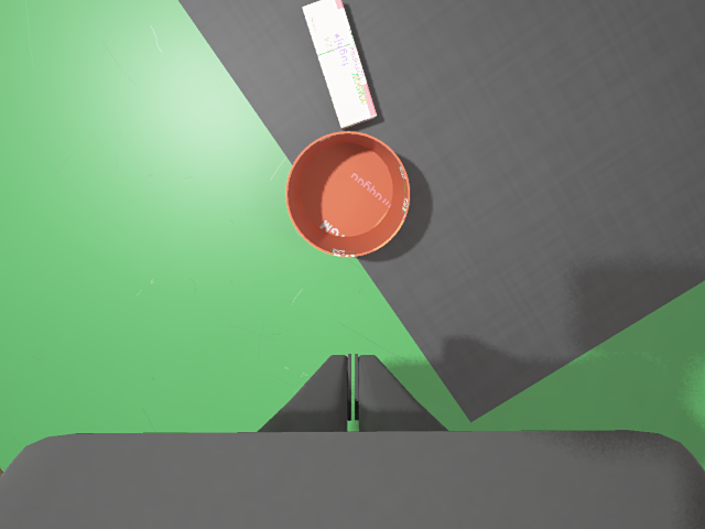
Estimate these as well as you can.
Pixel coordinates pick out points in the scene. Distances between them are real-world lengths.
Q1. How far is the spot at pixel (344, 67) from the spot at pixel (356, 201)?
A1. 3.1 in.

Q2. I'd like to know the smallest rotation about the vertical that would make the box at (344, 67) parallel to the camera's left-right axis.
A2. 72 deg.

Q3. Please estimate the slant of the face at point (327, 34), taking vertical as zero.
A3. 90 deg.

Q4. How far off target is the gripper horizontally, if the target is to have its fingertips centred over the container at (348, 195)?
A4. 1.9 in.

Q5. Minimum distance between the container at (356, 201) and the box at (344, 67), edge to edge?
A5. 0.2 in.

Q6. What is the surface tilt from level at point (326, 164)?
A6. 0 deg.

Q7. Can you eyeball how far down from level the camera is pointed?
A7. 77 deg.

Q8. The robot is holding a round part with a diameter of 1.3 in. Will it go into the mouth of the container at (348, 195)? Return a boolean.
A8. True

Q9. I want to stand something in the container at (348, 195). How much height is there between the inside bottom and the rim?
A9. 1.8 in.

